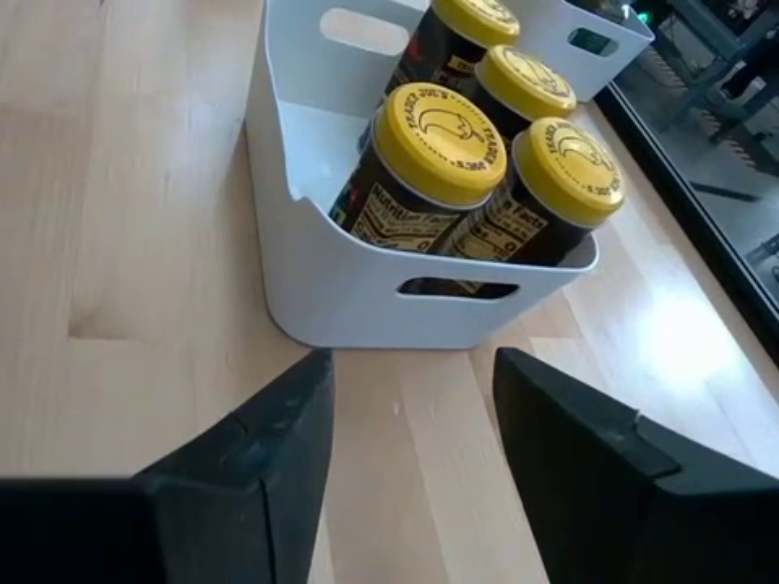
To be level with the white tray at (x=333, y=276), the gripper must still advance 8.9 cm.
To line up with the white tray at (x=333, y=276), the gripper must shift left.
